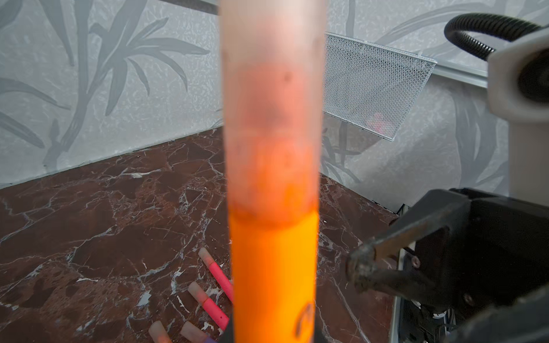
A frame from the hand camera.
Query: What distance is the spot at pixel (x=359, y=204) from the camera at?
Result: Approx. 23.5 in
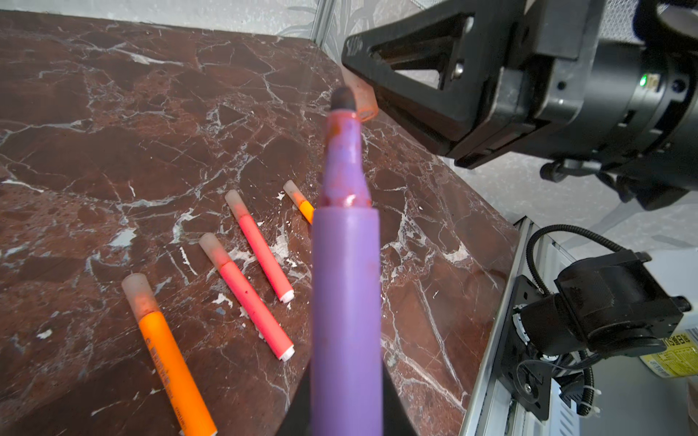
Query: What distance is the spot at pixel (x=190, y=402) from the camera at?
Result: Approx. 6.6 in
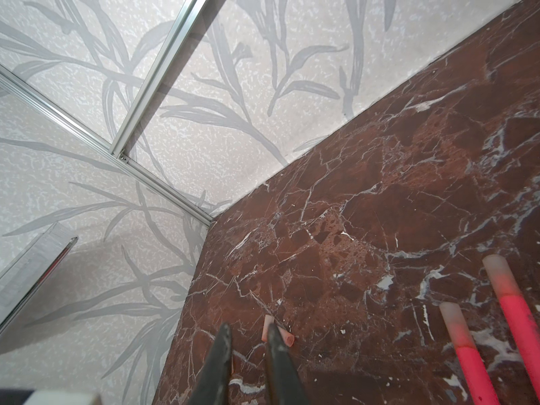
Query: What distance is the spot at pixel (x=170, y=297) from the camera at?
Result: Approx. 26.7 in
